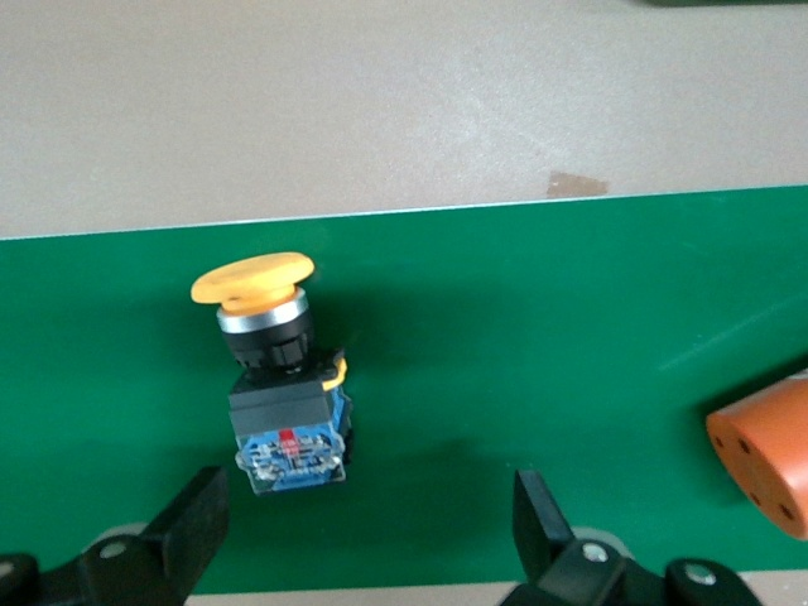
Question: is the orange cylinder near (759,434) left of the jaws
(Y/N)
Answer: N

